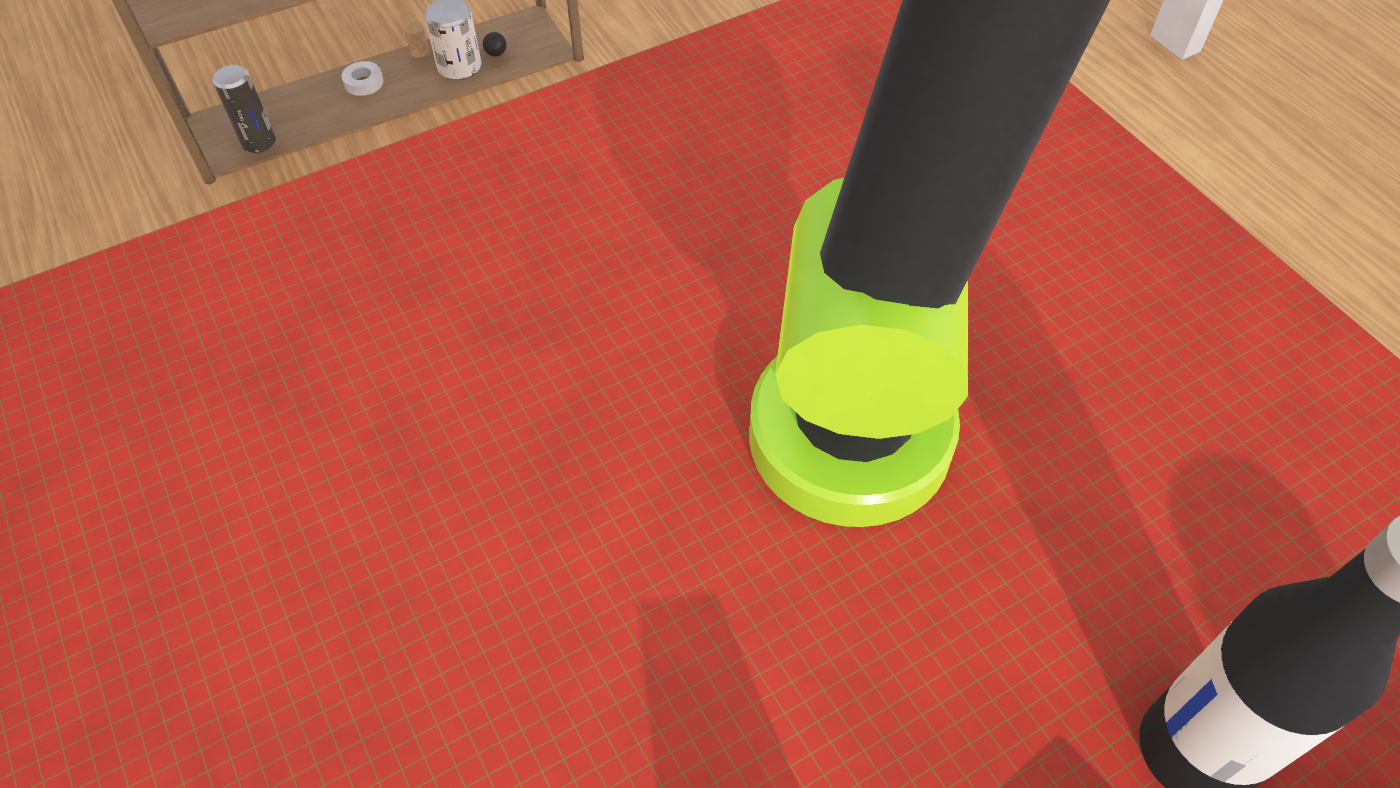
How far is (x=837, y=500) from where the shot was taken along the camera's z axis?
63.7 cm

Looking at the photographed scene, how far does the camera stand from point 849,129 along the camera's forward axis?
34.07 inches

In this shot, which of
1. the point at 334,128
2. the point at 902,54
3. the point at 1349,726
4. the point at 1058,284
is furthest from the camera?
the point at 334,128

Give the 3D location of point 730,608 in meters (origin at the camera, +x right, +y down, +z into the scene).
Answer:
(0.018, 0.124, 0.632)

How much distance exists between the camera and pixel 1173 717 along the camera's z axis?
1.783ft

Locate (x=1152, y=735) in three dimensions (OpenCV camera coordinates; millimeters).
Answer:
(235, 177, 570)

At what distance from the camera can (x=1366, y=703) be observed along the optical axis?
453 millimetres

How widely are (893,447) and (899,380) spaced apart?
10.0 cm

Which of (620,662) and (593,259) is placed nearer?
(620,662)

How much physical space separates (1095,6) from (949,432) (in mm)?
308

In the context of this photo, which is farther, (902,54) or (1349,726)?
(1349,726)

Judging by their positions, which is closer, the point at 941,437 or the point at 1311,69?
the point at 941,437

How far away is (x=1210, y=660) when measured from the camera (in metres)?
0.506

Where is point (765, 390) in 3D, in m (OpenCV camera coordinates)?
(0.040, -0.002, 0.678)

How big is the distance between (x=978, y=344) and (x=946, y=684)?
242 millimetres

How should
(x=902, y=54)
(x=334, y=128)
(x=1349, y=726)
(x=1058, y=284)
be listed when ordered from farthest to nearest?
(x=334, y=128) → (x=1058, y=284) → (x=1349, y=726) → (x=902, y=54)

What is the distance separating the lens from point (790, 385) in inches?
22.38

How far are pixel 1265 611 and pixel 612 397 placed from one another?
400 millimetres

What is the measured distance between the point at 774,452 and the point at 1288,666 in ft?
0.957

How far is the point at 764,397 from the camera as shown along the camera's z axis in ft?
2.214

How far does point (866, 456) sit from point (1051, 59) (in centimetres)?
28.5

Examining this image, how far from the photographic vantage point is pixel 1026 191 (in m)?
0.825

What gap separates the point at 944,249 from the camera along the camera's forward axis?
49.6cm
